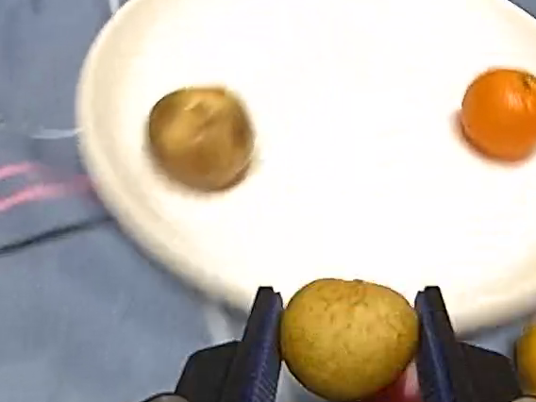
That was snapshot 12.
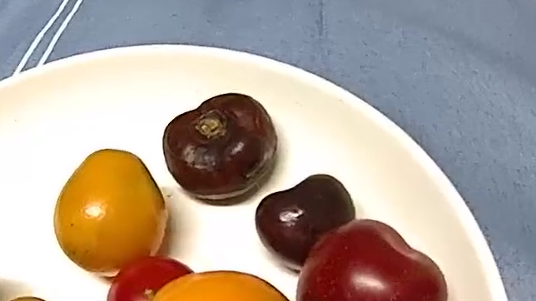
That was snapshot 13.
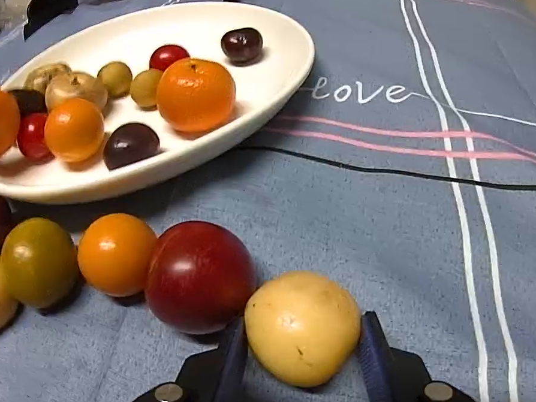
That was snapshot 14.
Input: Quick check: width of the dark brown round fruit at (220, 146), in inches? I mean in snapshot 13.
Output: 1.6 inches
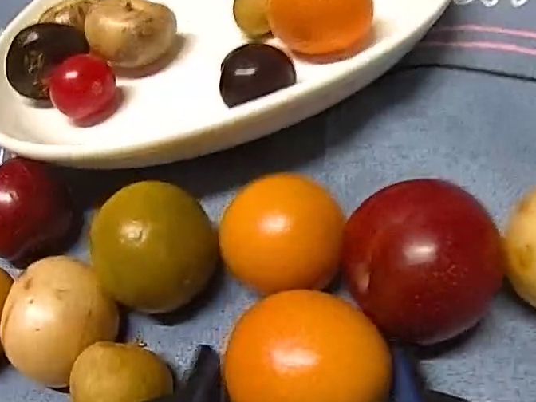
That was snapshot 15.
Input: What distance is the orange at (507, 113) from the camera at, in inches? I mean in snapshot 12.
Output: 10.2 inches
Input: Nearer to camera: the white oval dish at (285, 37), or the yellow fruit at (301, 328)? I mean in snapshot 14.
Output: the yellow fruit
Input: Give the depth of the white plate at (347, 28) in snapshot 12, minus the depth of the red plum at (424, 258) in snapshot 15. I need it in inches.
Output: 9.0 inches
